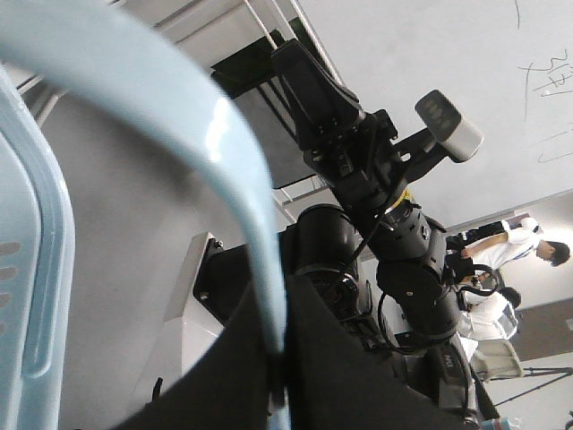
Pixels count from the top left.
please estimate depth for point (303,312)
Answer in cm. about 9.5 cm
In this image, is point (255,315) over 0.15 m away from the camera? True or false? false
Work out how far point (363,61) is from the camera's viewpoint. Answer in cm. about 117.3 cm
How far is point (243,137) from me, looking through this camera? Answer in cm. about 7.5 cm
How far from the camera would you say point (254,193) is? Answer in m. about 0.075 m
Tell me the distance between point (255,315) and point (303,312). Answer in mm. about 10 mm
